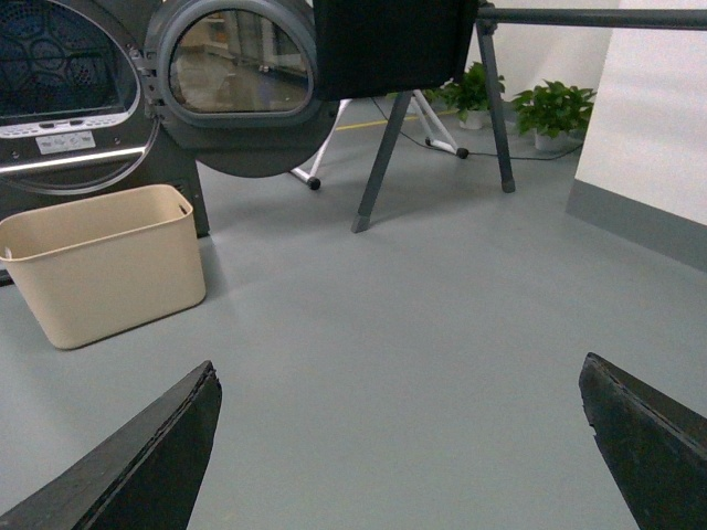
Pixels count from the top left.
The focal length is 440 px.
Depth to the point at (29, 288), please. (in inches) Looks like 33.3 inches.
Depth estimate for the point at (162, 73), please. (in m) It's about 1.027 metres away.
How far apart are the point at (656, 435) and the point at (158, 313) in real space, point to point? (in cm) 106.6 centimetres or so.
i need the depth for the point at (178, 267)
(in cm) 99.4 centimetres.
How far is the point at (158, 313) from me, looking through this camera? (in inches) About 39.8 inches.
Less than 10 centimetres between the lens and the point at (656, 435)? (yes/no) Yes.
